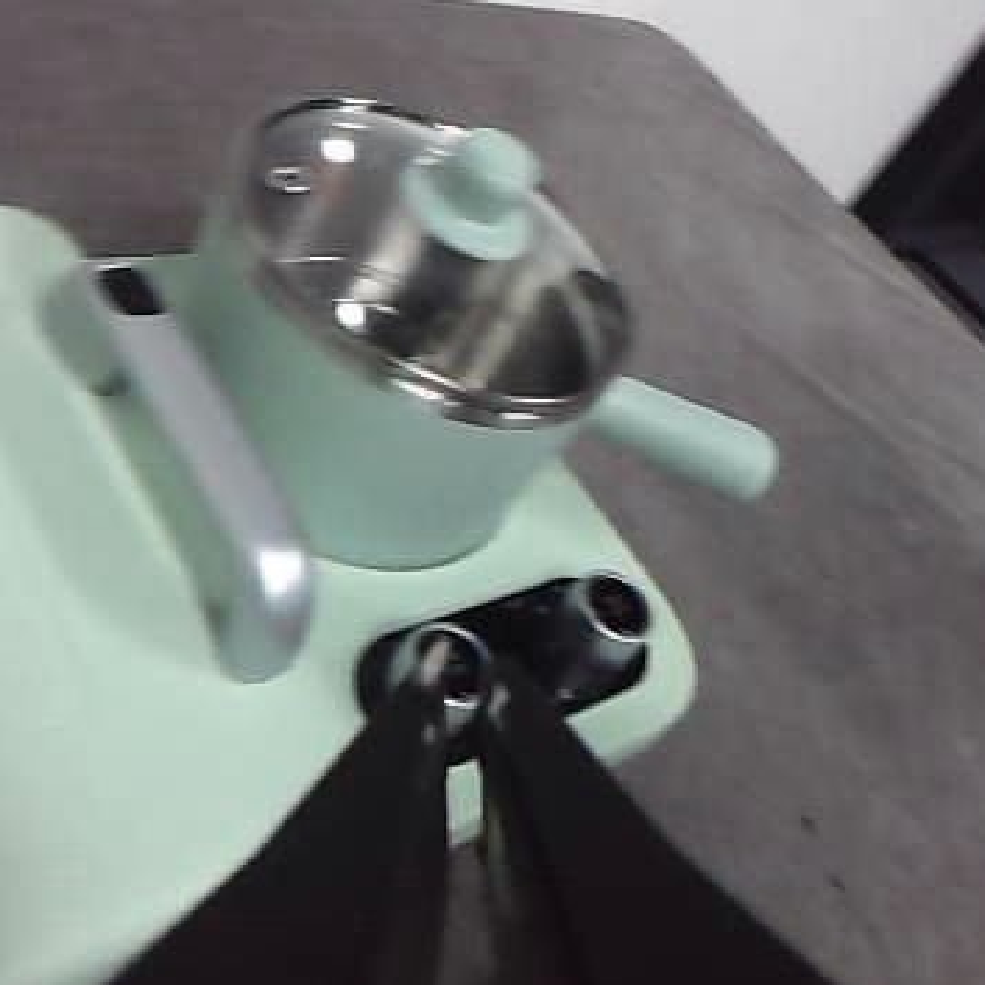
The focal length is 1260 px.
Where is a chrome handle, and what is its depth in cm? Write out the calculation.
Position in the image: (199, 464)
Opposite edges: (87, 262), (294, 658)
Size in the image = √((294 - 87)² + (658 - 262)²) = 447 px
Real size ≈ 13.6 cm
Depth = focal length × real size / size in the image = 1260 × 13.6 / 447 = 38.3 cm
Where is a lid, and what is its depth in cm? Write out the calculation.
Position in the image: (403, 230)
Opposite edges: (252, 159), (623, 351)
Size in the image = √((623 - 252)² + (351 - 159)²) = 418 px
Real size ≈ 14.7 cm
Depth = focal length × real size / size in the image = 1260 × 14.7 / 418 = 44.3 cm
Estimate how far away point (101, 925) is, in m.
0.29
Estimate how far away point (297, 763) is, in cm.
34.2
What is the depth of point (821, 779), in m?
0.56
